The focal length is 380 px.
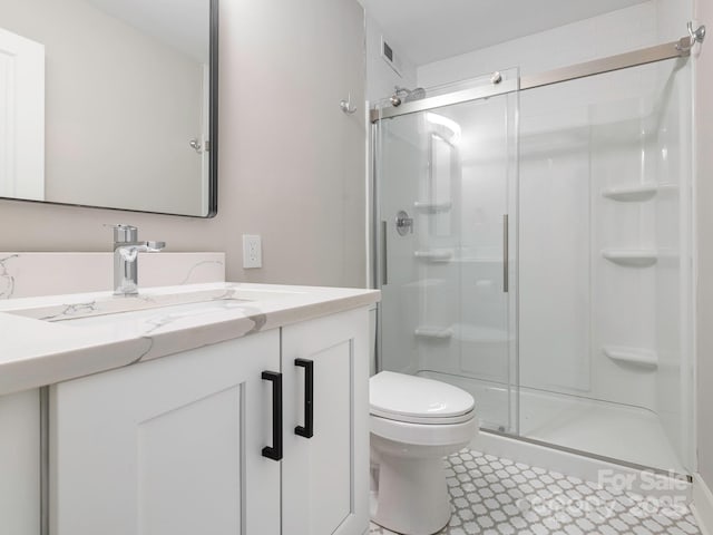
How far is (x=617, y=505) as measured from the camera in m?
1.37

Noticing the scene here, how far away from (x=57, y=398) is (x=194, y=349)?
143mm

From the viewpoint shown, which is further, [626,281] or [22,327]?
[626,281]

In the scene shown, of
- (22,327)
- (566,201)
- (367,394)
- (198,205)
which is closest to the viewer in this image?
(22,327)

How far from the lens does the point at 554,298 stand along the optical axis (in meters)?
2.26

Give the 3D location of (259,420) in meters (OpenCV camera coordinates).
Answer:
(-0.14, 0.22, 0.55)

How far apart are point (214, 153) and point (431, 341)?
5.20ft

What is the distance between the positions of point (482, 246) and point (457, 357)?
631 millimetres

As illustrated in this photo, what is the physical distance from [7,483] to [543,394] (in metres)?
2.42

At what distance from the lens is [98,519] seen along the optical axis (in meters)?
0.36

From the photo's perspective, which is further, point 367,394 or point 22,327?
point 367,394

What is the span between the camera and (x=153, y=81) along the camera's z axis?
1.00 m

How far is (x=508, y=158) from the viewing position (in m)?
1.88

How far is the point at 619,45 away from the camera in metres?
2.09

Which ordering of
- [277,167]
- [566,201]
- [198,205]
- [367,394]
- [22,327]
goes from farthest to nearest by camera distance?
[566,201]
[277,167]
[198,205]
[367,394]
[22,327]

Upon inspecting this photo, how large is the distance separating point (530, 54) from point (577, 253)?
1.23 m

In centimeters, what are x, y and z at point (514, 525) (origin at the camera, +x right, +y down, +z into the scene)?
(52, 86, 128)

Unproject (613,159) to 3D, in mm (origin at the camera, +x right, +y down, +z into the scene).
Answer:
(1389, -582, 2078)

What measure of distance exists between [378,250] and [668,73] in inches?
58.0

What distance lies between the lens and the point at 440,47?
242cm

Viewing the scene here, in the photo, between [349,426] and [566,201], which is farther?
[566,201]

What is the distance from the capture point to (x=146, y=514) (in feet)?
1.33

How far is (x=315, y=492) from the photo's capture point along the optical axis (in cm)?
67
